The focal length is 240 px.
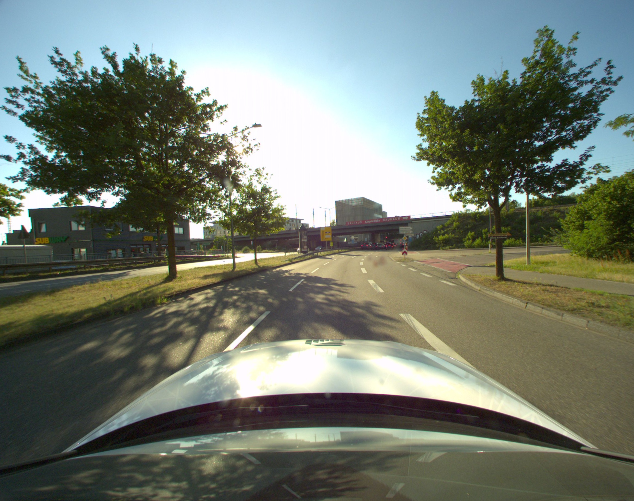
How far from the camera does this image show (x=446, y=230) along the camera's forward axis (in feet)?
155

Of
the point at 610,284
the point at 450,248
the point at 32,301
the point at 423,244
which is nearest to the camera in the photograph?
the point at 32,301

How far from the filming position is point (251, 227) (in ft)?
65.8

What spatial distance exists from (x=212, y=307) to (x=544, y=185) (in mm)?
10417

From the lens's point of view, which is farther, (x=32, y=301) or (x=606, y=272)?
(x=606, y=272)

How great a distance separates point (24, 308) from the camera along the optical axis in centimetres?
605

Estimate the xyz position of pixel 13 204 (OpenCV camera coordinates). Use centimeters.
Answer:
(-1607, -229, 1239)

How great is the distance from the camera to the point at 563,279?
30.5 ft

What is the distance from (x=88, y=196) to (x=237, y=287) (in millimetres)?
5481

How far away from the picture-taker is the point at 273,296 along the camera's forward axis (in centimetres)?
780

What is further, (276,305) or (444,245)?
(444,245)

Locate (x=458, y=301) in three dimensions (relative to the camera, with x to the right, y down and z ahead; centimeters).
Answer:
(393, 148, 678)

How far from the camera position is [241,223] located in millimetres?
20175

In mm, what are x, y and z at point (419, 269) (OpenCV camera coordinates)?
(6673, 1360, 16173)

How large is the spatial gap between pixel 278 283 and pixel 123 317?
219 inches

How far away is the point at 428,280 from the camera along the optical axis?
10906 mm

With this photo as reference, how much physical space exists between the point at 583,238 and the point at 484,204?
9981mm

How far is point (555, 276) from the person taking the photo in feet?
32.8

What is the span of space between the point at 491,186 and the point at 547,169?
1.60 m

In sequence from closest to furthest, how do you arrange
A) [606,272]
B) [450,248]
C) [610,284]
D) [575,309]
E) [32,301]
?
[575,309], [32,301], [610,284], [606,272], [450,248]

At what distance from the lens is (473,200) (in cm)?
1017

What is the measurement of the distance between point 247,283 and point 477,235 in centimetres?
4497

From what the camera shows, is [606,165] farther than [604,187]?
No
